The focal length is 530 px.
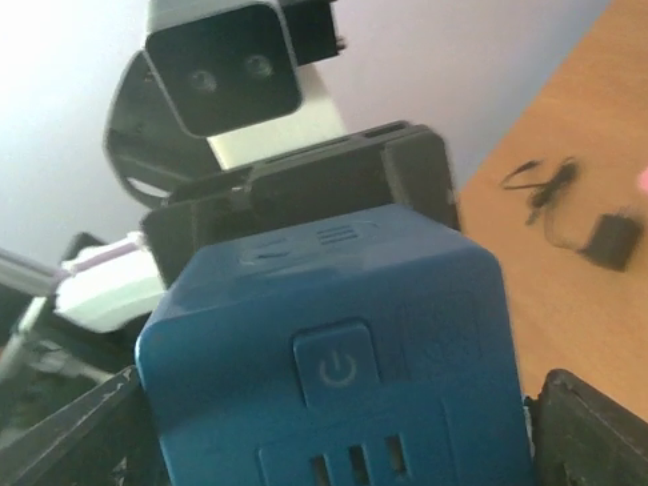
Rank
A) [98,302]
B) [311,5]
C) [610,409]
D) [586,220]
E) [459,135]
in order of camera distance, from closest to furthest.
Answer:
1. [610,409]
2. [311,5]
3. [98,302]
4. [586,220]
5. [459,135]

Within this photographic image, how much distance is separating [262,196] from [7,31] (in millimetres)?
604

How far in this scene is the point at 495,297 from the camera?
84 mm

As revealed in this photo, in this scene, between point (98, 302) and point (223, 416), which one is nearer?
point (223, 416)

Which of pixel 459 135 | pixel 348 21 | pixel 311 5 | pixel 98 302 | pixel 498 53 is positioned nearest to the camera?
pixel 311 5

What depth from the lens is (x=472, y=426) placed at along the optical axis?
0.284 ft

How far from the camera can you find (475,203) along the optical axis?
2.345ft

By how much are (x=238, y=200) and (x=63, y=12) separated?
572 millimetres

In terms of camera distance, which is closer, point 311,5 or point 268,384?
point 268,384

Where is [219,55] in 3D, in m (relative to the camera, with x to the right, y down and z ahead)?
(-0.032, -0.057, 0.157)

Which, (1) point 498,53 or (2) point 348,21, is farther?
(1) point 498,53

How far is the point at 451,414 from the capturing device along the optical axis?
8.6 cm

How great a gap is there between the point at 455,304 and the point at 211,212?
116mm

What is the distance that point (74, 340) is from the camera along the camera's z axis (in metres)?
0.459

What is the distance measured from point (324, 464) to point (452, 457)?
21mm

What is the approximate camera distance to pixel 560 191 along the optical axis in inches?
23.61

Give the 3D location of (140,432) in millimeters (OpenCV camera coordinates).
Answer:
(-29, 30, 85)

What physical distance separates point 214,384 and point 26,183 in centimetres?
74.6

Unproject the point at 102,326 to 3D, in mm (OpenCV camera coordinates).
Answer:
(-189, 71, 459)

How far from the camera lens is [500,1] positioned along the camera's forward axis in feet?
2.249

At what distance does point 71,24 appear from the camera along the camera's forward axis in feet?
2.039

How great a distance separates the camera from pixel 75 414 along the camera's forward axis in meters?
0.073

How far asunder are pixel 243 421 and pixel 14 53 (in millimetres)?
701
